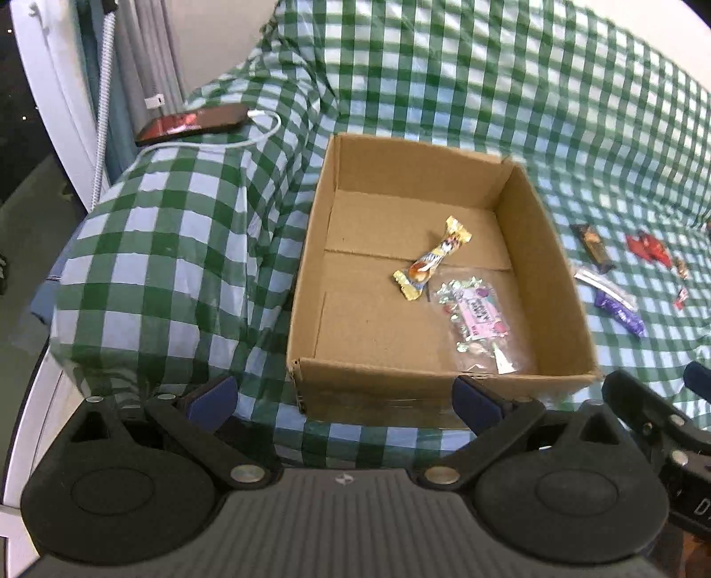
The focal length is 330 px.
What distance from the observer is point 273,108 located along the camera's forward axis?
46.1 cm

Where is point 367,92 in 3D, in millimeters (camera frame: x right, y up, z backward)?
(43, 430, -601)

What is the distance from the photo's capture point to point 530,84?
51.4 centimetres

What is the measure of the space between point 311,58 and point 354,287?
1.648 feet

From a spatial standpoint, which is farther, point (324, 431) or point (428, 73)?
point (428, 73)

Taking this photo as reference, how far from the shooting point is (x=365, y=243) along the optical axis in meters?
0.44

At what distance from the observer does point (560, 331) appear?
11.98 inches

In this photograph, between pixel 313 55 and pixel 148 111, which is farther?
pixel 148 111

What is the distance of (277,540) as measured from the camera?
0.136ft

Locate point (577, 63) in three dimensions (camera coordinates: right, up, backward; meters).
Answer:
(0.506, 0.511, -0.449)

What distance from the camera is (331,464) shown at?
33.6 centimetres

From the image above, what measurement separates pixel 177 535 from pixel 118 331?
24.5 centimetres

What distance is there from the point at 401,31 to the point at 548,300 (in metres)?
0.57

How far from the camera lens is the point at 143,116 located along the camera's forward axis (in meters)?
0.62

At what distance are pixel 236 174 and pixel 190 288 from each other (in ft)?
0.53

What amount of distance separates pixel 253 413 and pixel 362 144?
0.38 meters

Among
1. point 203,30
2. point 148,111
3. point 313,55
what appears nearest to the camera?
point 313,55

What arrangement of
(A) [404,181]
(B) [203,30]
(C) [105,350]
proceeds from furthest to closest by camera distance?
1. (B) [203,30]
2. (A) [404,181]
3. (C) [105,350]

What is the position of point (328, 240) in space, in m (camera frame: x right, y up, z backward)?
(-0.025, 0.075, -0.437)

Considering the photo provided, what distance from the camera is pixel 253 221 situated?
39.9 cm

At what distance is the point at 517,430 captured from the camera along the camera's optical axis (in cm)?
7.3

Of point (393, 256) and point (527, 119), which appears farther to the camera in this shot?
point (527, 119)

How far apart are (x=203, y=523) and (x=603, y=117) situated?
0.91 m
